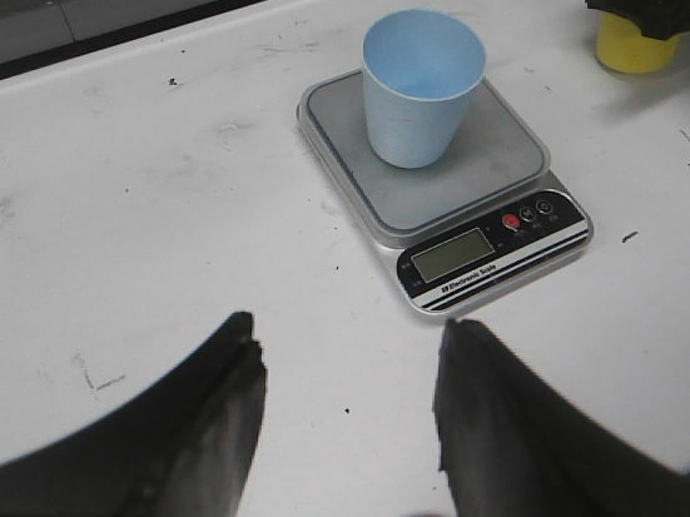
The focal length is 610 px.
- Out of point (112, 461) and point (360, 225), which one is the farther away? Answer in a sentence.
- Given point (112, 461) and point (360, 225), the farther one from the lens is point (360, 225).
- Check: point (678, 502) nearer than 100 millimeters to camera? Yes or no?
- yes
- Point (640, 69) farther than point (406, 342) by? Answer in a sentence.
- Compared with point (406, 342), point (640, 69) is farther from the lens by 100 millimeters.
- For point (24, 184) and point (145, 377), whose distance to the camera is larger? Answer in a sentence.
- Seen from the camera, of point (24, 184) and point (145, 377) the further one is point (24, 184).
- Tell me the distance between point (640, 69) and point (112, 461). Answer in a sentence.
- From point (640, 69) to point (112, 461) it is 537 millimeters.
